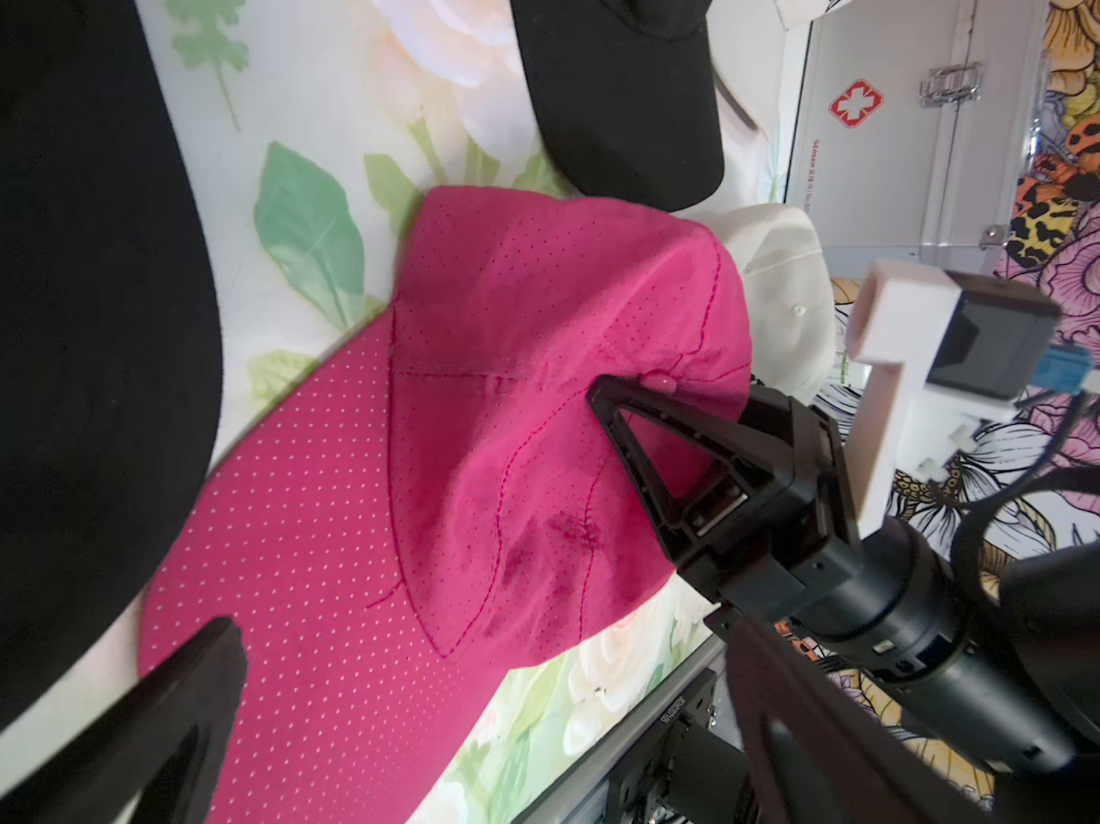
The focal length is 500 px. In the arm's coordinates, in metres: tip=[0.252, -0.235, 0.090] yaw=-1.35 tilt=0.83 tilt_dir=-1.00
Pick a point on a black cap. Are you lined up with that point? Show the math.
Black cap: pixel (608, 16)
Going straight down, the gripper lands at: (293, 495)
Gap right in the picture ≈ 0.144 m
Gap up in the picture ≈ 0.157 m
Picture right, in the arm's axes = (cos(yaw), sin(yaw)) = (cos(-1.35), sin(-1.35)) = (0.219, -0.976)
Picture up, in the arm's axes = (-sin(yaw), cos(yaw)) = (0.976, 0.219)
Move = gap right × picture right + gap up × picture up = 0.144 × (0.219, -0.976) + 0.157 × (0.976, 0.219) = (0.185, -0.106) m
New position = tip + move = (0.252, -0.235) + (0.185, -0.106) = (0.437, -0.341) m
Distance to move = √(0.185² + (-0.106)²) = 0.213 m
Lined up (within 0.02 m)? 0.213 ≥ 0.02, so no
